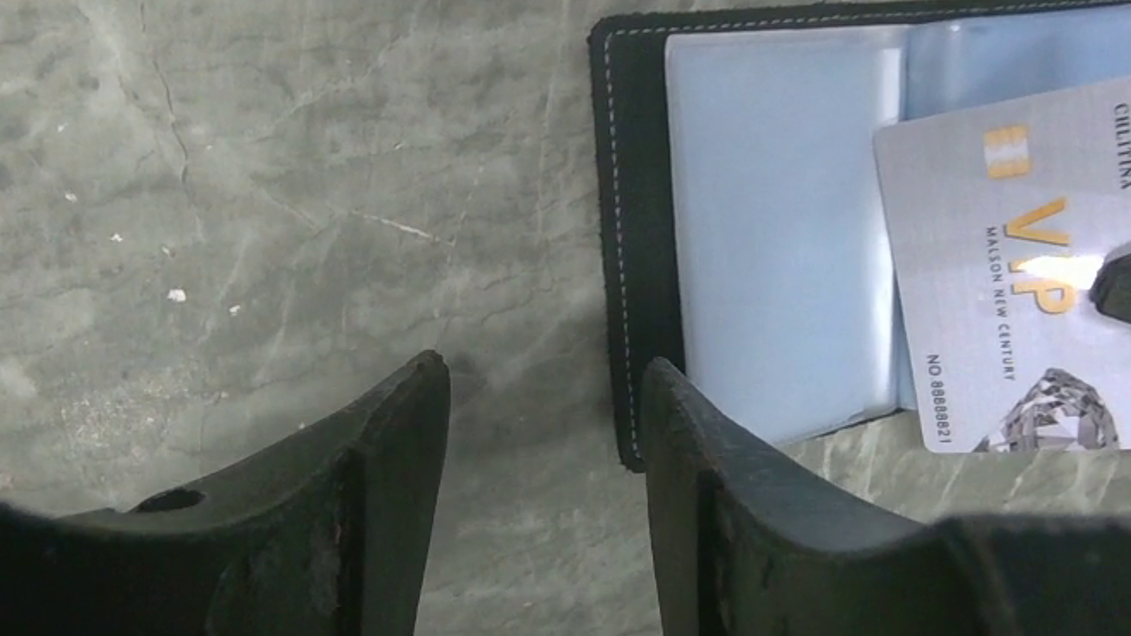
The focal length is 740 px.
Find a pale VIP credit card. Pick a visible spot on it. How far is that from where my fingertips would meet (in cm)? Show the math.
Where the fingertips would meet: pixel (543, 369), depth ≈ 14.9 cm
Pale VIP credit card: pixel (1017, 179), depth ≈ 16.6 cm
Ahead = object depth - fingertip depth = 16.6 - 14.9 = 1.7 cm
Right of the fingertips ≈ 10.7 cm
Down from the fingertips ≈ -4.1 cm
Distance = √(ahead² + right² + down²) = √(1.7² + 10.7² + (-4.1)²) = 11.6 cm
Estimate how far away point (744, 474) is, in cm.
8.7
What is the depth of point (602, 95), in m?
0.16
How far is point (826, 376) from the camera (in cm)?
18.2
